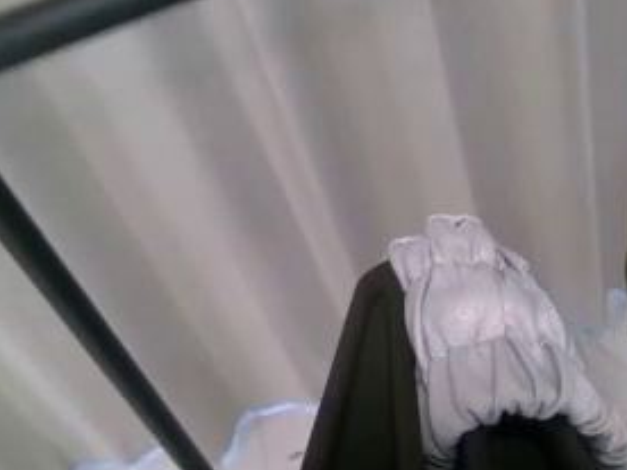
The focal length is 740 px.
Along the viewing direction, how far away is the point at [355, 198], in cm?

That's 125.3 cm.

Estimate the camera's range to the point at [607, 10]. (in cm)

Roughly 109.7 cm.

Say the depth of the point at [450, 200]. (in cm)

Close to 130.1 cm.

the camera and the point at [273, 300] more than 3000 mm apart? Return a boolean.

False

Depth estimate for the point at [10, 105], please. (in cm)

Close to 104.9 cm.

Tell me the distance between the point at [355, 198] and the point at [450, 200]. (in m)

Approximately 0.178 m.

